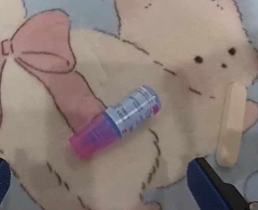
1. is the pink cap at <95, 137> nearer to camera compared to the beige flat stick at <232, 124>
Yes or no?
Yes
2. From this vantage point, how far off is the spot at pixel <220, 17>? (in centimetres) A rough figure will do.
Roughly 18 cm
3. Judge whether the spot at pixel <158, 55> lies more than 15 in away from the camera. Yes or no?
No
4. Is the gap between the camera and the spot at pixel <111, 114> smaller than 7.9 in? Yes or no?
Yes
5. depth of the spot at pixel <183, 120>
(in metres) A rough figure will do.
Roughly 0.15 m
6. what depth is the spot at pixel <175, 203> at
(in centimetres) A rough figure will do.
Roughly 14 cm
